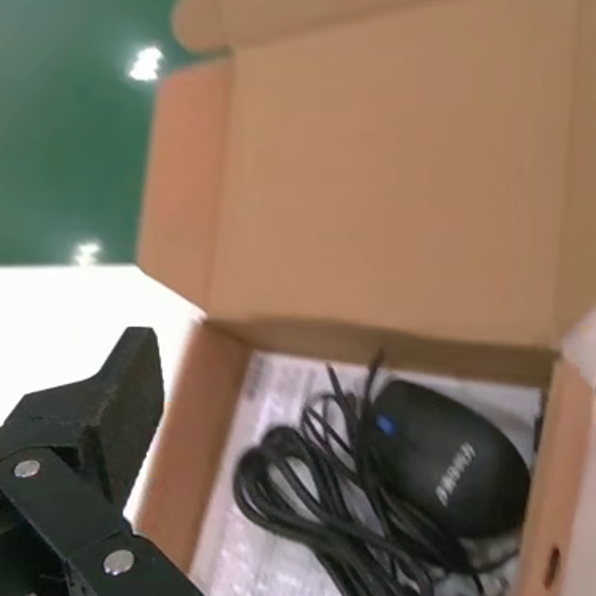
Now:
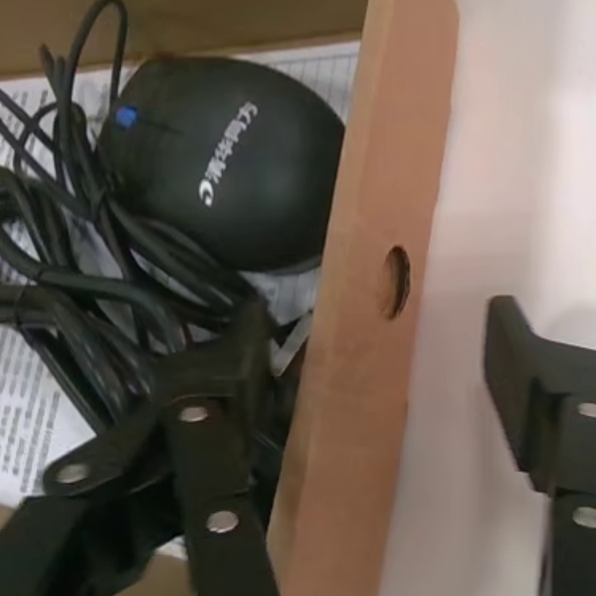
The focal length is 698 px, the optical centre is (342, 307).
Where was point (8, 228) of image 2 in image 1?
[296, 470]
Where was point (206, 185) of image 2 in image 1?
[441, 491]
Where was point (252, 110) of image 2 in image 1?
[471, 452]
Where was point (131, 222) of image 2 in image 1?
[391, 500]
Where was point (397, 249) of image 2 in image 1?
[554, 545]
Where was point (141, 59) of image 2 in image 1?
[381, 364]
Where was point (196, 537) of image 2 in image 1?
on the gripper
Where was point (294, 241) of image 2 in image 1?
[490, 525]
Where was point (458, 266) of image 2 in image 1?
[589, 547]
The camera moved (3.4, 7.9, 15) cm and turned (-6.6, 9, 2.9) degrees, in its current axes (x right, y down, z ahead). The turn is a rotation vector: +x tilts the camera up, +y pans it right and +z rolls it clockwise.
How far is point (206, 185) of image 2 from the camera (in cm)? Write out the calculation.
In image 1: (441, 491)
Lens distortion: small
Corrected for the turn = (441, 491) rotated by (6.6, -9, -2.9) degrees = (337, 403)
Disparity in y = 403 - 185 = 218 px
Pixels from centre = 403 - 307 = 96 px
Depth = (focal length · move down - pixels from centre · move ahead) / disparity = (698 · 7.9 - 96 · 15) / 218 = (5514.2 - 1440) / 218 = 4074.2 / 218 = 18.7 cm
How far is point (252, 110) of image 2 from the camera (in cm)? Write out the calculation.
In image 1: (471, 452)
Lens distortion: small
Corrected for the turn = (471, 452) rotated by (6.6, -9, -2.9) degrees = (364, 364)
Disparity in y = 364 - 110 = 254 px
Pixels from centre = 364 - 307 = 57 px
Depth = (focal length · move down - pixels from centre · move ahead) / disparity = (698 · 7.9 - 57 · 15) / 254 = (5514.2 - 855) / 254 = 4659.2 / 254 = 18.3 cm
